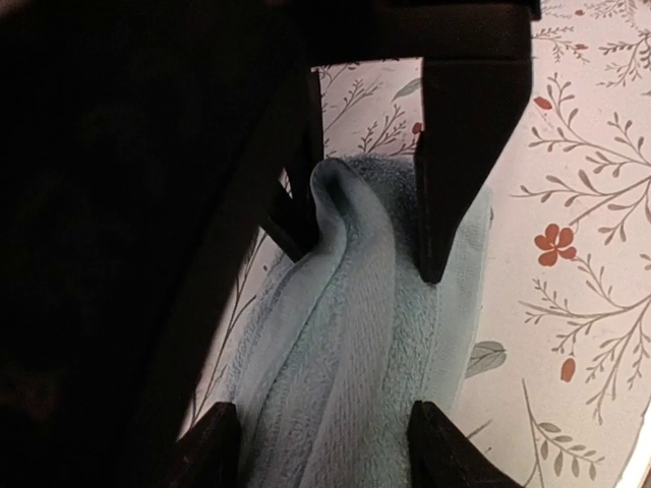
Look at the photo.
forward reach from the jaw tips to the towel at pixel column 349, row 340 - 0.9 cm
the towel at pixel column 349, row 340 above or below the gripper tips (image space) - above
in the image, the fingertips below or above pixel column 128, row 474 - above
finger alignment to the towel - 0.7 cm to the right and 2.2 cm up
